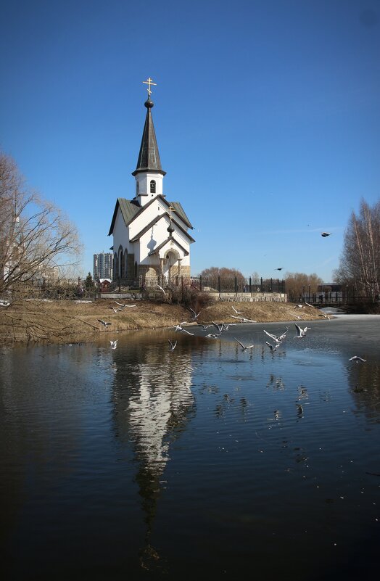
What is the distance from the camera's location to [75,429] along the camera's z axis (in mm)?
10234

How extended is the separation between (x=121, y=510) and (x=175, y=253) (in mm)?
50729

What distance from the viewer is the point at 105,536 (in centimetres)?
579

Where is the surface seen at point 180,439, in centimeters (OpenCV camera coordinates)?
(-19, 289, 938)

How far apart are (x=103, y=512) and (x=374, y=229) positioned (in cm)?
6510

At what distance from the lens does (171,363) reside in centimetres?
1927

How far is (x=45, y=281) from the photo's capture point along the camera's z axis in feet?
86.4

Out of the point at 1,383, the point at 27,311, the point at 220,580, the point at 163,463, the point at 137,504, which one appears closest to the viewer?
the point at 220,580

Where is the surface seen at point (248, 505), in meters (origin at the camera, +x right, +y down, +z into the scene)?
(0.79, 2.91, 6.56)

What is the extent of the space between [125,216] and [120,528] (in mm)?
53835

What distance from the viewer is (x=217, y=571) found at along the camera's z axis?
515cm

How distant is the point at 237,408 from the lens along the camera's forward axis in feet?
38.4

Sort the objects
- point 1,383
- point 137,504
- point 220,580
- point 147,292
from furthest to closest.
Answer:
point 147,292 → point 1,383 → point 137,504 → point 220,580

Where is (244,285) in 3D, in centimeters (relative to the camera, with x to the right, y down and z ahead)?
(635, -60, 5697)

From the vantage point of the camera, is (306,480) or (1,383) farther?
(1,383)

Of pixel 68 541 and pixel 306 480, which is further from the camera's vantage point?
pixel 306 480

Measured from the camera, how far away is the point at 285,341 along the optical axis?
90.3 feet

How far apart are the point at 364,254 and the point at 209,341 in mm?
42356

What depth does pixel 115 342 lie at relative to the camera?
77.5 feet

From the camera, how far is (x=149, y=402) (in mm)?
12516

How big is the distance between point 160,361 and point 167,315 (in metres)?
22.2

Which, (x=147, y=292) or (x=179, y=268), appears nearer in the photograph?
(x=147, y=292)

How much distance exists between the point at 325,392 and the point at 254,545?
846 cm
